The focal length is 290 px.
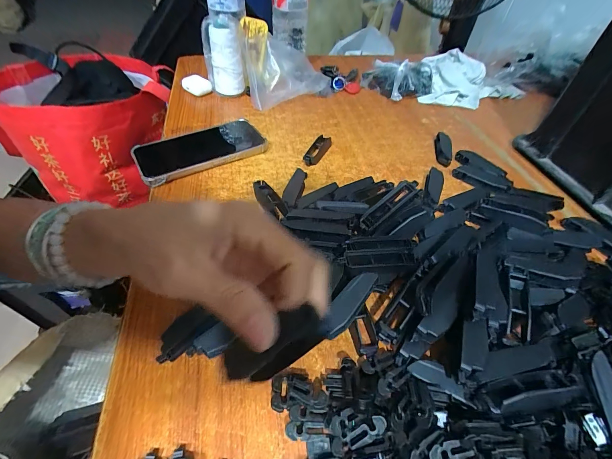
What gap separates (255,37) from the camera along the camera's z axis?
0.510 metres

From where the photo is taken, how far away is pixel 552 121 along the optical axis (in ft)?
1.360

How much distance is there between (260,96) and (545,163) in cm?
45.9

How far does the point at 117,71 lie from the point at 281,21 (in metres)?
0.379

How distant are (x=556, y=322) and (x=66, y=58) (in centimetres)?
88.6

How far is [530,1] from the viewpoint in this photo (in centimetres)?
65.0

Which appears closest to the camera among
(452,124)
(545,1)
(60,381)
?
(60,381)

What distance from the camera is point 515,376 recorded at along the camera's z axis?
0.647 feet

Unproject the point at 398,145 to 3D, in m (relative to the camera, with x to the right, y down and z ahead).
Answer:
(0.145, -0.133, 0.456)

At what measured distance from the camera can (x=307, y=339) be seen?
12.2 centimetres

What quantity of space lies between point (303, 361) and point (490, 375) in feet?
0.429

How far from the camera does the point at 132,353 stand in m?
0.226

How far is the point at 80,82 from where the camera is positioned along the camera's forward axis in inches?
23.83

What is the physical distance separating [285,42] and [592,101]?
1.577 ft

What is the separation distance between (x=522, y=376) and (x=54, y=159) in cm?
72.7

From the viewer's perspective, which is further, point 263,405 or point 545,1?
point 545,1

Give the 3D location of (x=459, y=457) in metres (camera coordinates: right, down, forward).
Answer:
(0.092, 0.136, 0.173)

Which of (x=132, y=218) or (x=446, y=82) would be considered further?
(x=446, y=82)

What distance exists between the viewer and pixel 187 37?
2.493 ft

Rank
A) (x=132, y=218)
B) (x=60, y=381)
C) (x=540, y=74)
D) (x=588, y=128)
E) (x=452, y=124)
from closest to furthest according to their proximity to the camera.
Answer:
(x=132, y=218) → (x=60, y=381) → (x=588, y=128) → (x=452, y=124) → (x=540, y=74)

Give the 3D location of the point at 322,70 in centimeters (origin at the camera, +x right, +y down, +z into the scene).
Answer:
(3.4, -31.5, 57.3)

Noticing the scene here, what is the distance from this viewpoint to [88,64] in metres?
0.604

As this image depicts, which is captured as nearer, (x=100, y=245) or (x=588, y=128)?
(x=100, y=245)
